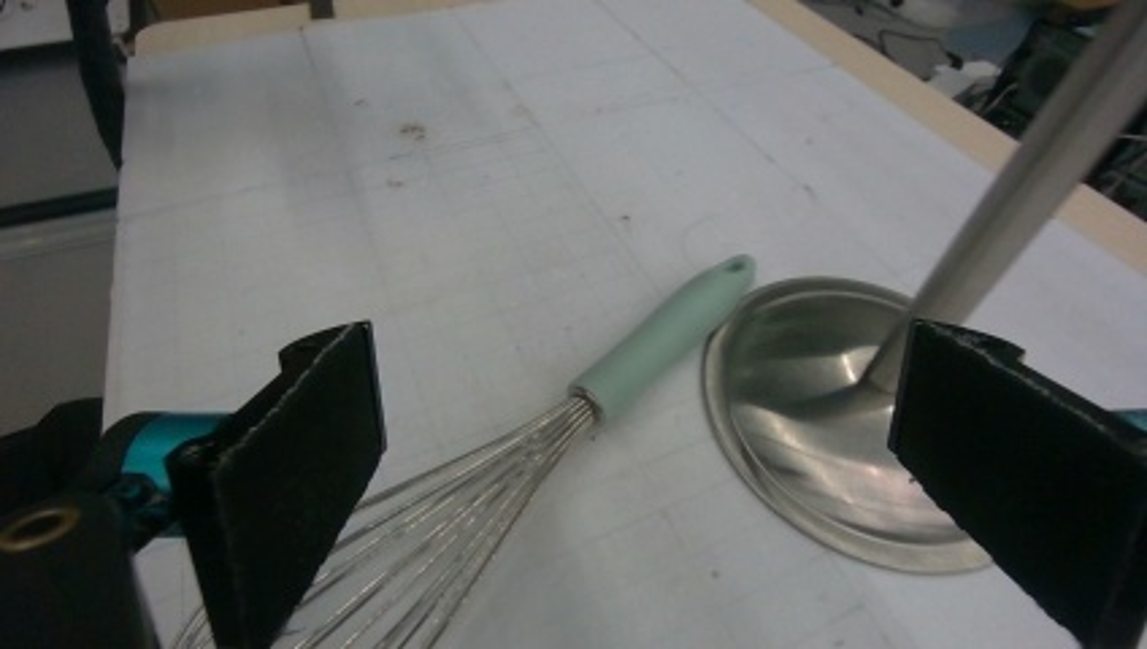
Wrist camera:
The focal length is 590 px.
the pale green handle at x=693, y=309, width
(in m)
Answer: 0.021m
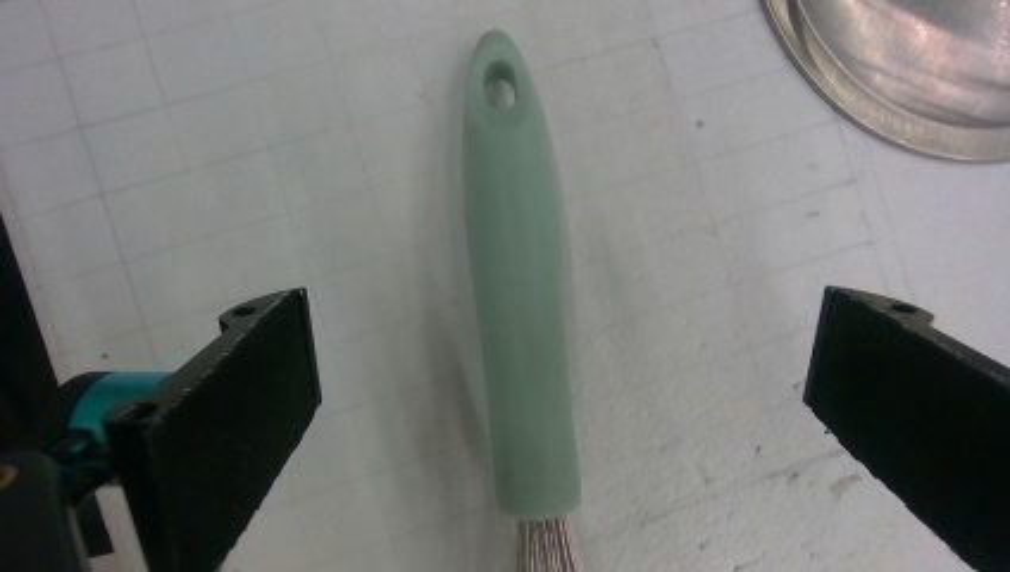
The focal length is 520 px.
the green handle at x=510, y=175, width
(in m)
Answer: 0.025m
